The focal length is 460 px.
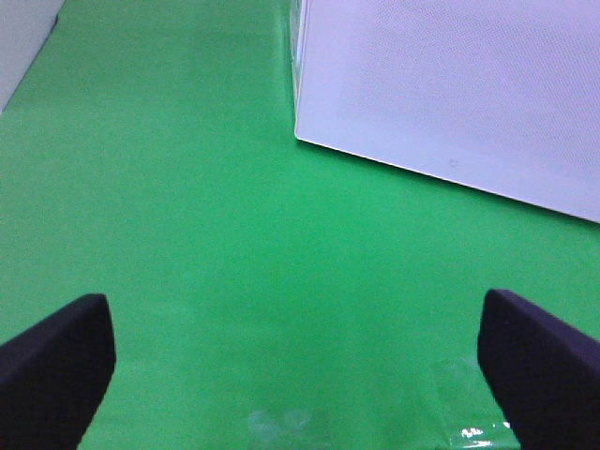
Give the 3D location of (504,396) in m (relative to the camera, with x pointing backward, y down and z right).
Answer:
(-0.111, 0.045, 0.049)

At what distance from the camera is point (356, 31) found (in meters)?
0.385

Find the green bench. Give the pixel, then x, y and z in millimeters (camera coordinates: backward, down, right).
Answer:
(188,235), at (-432, 29, -102)

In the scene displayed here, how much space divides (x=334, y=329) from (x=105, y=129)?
338 millimetres

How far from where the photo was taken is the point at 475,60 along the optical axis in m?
0.370

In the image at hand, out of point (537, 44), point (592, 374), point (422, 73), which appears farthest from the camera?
point (422, 73)

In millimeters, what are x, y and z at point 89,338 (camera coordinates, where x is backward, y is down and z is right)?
(-107, 31, -48)

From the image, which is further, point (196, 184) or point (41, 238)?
point (196, 184)

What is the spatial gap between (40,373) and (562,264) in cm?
46.0

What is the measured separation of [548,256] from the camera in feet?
1.458

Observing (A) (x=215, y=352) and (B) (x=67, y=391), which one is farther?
(A) (x=215, y=352)

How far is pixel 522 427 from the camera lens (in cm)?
10.4

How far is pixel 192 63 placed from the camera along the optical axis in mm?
618

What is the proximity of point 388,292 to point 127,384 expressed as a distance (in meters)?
0.222

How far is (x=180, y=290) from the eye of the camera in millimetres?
395

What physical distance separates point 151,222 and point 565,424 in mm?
401

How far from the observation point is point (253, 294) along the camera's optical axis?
1.302ft

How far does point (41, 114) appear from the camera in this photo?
0.529 m
